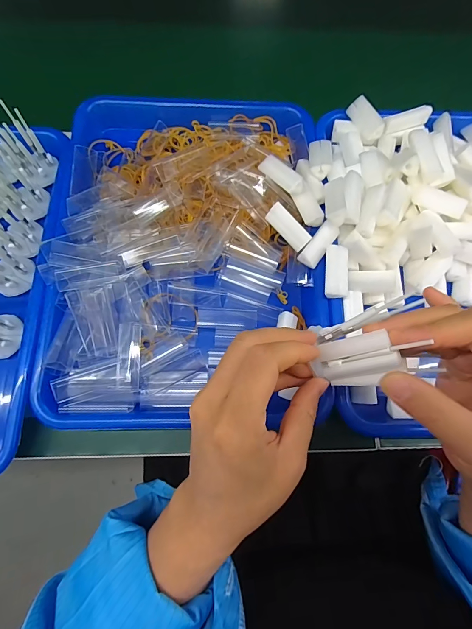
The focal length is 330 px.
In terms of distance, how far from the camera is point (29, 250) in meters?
0.320

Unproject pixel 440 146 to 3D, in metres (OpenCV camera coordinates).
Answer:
(0.187, -0.154, 0.303)

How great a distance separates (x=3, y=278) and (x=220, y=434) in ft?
0.826

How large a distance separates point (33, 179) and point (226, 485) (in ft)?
1.122

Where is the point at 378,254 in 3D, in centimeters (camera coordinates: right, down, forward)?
(12.9, -5.4, 29.8)

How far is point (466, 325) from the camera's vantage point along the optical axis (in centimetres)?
16.7

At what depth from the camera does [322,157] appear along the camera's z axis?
30.8 centimetres

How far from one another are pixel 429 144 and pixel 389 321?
0.209 metres

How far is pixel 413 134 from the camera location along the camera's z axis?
11.79 inches

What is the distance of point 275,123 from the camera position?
1.166 feet

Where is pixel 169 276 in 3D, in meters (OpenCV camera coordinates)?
(-0.062, -0.036, 0.309)

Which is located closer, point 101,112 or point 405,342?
point 405,342

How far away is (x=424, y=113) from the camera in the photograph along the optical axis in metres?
0.345

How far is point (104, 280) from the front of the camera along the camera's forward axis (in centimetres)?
29.7

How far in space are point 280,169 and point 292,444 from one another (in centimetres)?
23.6

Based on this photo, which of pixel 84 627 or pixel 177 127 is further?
pixel 177 127

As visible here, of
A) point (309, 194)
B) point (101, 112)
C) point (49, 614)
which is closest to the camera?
point (49, 614)

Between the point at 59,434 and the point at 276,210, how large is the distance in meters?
0.268

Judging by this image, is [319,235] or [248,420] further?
[319,235]

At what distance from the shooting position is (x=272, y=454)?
18.1 cm

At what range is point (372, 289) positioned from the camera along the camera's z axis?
0.988 feet

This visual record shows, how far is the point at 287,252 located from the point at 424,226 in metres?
0.117

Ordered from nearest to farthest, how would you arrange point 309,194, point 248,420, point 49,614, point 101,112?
1. point 248,420
2. point 49,614
3. point 309,194
4. point 101,112
